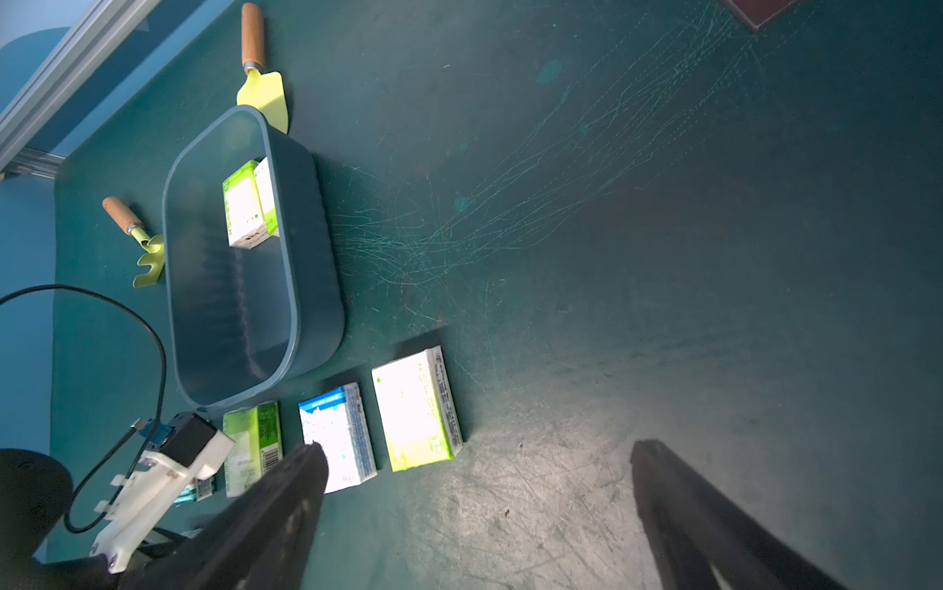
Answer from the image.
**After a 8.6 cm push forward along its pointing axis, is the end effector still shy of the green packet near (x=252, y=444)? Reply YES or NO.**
YES

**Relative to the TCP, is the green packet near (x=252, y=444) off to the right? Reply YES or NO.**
NO

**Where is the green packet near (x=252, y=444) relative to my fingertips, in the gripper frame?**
left 21.0 cm, then down 18.2 cm, then forward 15.1 cm

